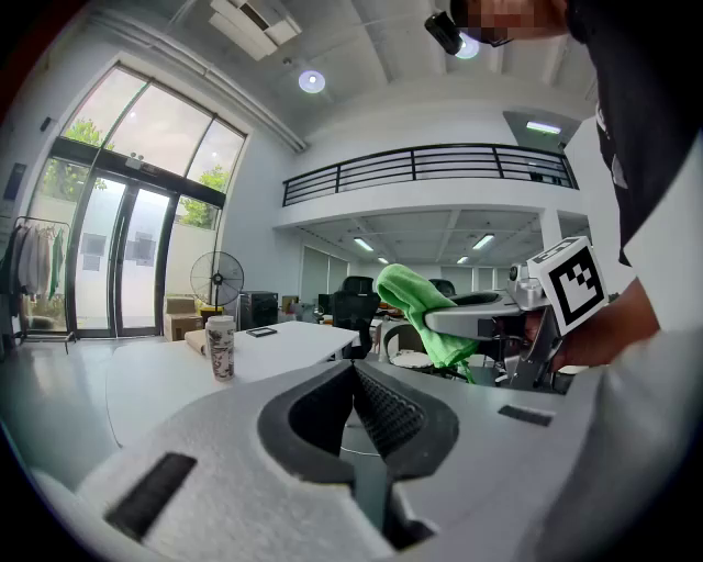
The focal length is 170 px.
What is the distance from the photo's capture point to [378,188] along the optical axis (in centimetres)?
274.3

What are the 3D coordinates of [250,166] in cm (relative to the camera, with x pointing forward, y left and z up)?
(301.3, 230.8, 261.7)

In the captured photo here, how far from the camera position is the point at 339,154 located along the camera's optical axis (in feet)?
11.060

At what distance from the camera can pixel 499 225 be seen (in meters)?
2.922

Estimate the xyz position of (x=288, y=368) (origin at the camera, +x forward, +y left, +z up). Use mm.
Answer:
(556, 237, -332)

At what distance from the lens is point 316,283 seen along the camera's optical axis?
5695mm

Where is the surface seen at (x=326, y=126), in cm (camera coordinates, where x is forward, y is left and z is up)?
(349.1, 66.8, 414.3)

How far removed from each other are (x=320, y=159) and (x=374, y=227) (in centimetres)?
226.4

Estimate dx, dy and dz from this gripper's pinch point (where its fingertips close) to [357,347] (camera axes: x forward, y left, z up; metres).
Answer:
(1.500, -0.053, -0.635)

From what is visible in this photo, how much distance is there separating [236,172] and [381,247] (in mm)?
4574

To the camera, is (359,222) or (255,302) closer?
(255,302)

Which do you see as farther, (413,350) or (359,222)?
(359,222)

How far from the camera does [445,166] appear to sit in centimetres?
236.4

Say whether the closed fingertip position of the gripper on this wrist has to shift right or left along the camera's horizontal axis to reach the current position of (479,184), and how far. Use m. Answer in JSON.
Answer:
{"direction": "right", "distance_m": 1.972}

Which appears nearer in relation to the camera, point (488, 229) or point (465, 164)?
point (465, 164)

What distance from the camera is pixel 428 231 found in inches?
140.32

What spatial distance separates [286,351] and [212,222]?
3520 millimetres

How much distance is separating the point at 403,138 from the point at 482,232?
9.233ft

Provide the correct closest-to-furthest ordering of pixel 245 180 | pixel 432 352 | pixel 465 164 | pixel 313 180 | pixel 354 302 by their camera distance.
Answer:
pixel 432 352
pixel 354 302
pixel 465 164
pixel 245 180
pixel 313 180

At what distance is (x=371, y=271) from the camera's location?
7123 millimetres

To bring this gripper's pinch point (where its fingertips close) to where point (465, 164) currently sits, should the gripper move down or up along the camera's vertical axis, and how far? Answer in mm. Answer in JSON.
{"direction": "up", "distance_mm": 2091}

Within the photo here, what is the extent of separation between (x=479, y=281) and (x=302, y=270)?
6266 mm

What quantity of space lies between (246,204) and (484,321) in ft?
13.705

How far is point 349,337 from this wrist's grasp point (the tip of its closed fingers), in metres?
0.961

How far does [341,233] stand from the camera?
4.822 meters

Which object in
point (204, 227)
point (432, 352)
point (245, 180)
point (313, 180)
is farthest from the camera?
point (313, 180)

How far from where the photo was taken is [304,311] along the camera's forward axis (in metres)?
4.289
